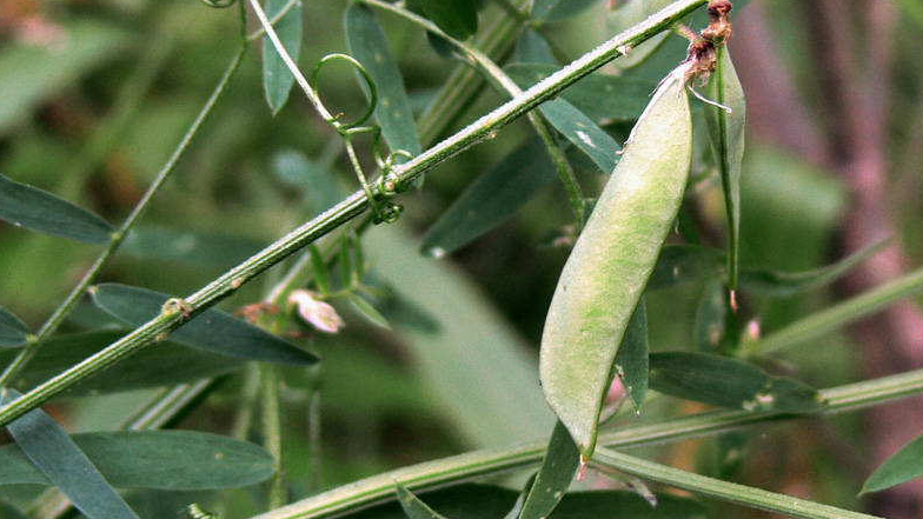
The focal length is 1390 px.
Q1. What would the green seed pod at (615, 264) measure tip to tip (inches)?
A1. 1.0 inches

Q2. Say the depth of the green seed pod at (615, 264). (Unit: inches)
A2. 3.6 inches

